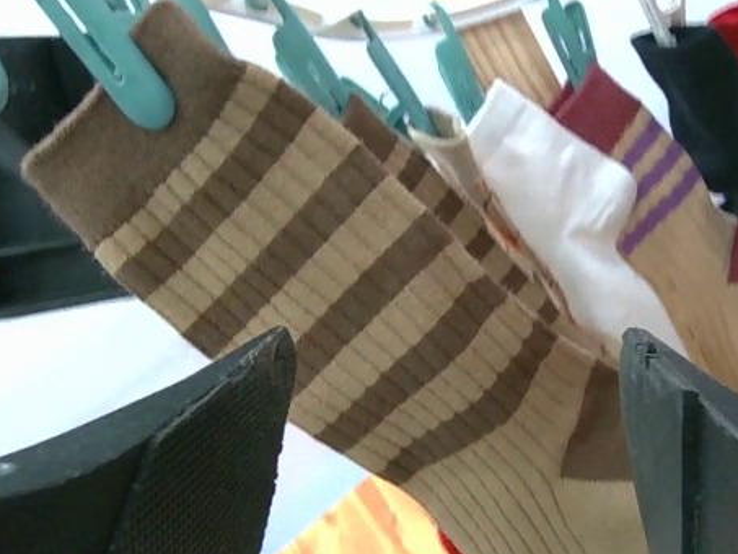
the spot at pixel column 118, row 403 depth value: 81.5 cm
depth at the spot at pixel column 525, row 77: 38.8 cm
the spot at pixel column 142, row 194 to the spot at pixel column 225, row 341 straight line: 4.4 cm
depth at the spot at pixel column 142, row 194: 19.2 cm
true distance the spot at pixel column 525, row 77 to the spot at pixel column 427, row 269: 23.5 cm
